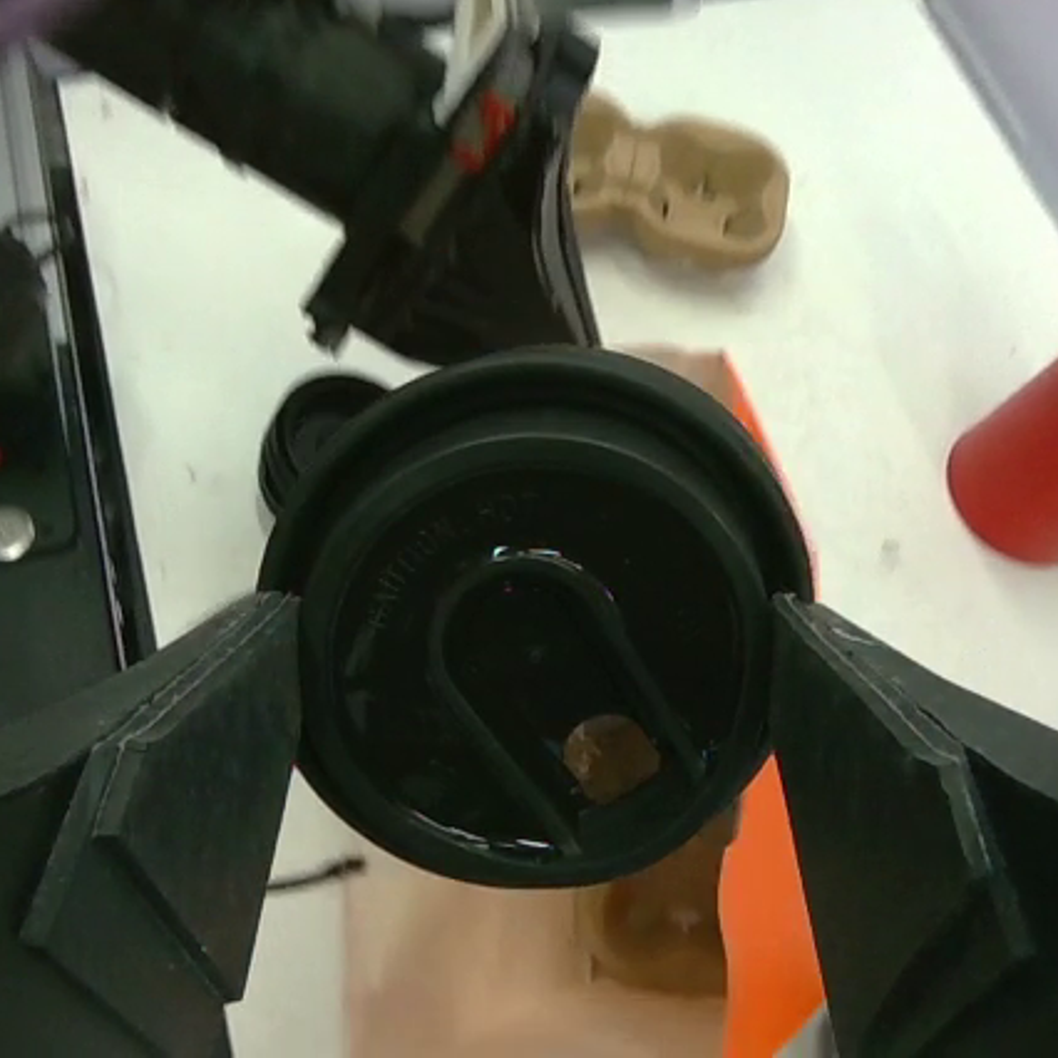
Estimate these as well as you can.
Input: To grasp the lidded black takeout coffee cup, what opening width is needed? A rough figure will do.
Output: Somewhere near 0.08 meters.
Input: Estimate the camera's range to the lidded black takeout coffee cup. A rough figure will do.
Output: Roughly 0.14 meters.
